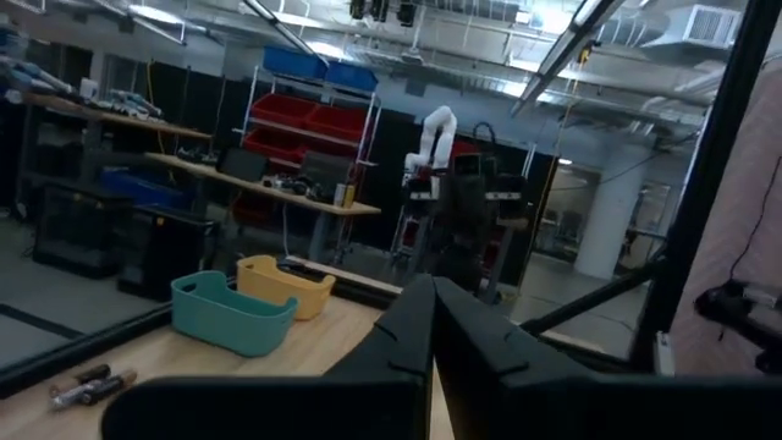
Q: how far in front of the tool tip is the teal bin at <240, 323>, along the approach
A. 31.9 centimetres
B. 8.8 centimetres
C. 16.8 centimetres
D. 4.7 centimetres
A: A.
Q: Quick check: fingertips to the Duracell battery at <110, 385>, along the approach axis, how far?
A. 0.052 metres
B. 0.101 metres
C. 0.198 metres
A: C.
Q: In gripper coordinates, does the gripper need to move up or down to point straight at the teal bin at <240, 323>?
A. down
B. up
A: A.
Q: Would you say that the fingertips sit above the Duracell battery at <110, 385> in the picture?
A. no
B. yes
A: B.
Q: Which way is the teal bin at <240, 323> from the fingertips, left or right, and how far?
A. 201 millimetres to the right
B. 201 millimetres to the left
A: B.
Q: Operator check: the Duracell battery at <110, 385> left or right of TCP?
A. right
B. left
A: B.
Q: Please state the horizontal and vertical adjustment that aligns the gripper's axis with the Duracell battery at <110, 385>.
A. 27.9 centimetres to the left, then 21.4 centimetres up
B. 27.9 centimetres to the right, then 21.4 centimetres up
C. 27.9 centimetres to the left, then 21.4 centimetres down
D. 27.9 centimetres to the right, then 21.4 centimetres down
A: C.
